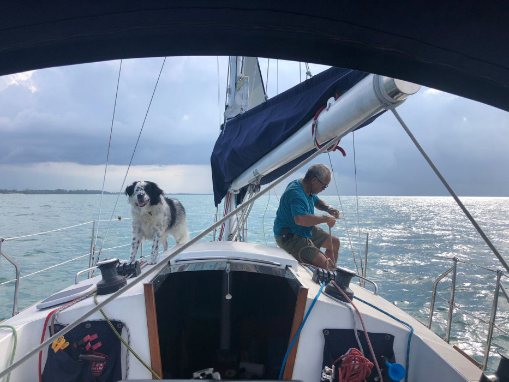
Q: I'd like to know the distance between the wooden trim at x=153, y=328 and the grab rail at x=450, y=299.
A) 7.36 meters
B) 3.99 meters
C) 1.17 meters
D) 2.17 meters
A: D
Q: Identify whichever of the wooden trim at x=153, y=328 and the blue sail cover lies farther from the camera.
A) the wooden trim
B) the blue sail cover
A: B
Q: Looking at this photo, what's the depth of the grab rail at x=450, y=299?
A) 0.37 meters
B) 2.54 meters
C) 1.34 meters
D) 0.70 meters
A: B
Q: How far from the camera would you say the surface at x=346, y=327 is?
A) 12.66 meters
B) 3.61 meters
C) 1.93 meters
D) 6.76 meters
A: C
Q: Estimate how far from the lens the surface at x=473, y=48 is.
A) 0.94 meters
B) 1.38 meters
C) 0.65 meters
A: A
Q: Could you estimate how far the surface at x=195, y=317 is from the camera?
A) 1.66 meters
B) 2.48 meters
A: B
